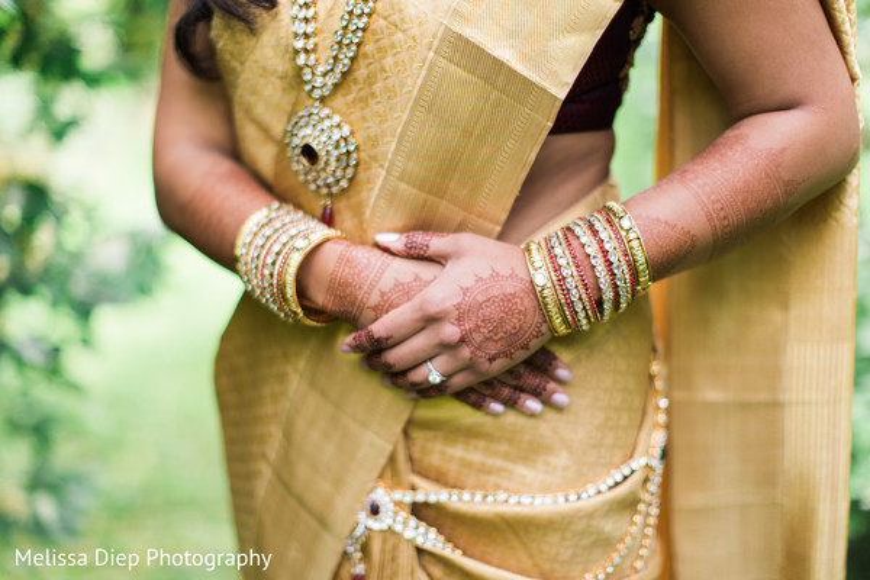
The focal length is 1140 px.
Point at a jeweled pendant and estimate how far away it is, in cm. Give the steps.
Position in the image: (322, 150)
Endpoints: (306, 108), (337, 195)
Size in the image = √((337 − 306)² + (195 − 108)²) = 92 px
True size ≈ 6.4 cm
Depth = focal length × true size / size in the image = 1140 × 6.4 / 92 = 79.3 cm
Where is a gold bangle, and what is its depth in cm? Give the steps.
Position in the image: (293, 270)
Endpoints: (296, 321), (311, 234)
Size in the image = √((311 − 296)² + (321 − 234)²) = 88 px
True size ≈ 6.0 cm
Depth = focal length × true size / size in the image = 1140 × 6.0 / 88 = 77.7 cm
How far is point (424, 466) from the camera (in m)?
0.813
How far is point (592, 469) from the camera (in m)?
0.810
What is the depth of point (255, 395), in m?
0.901
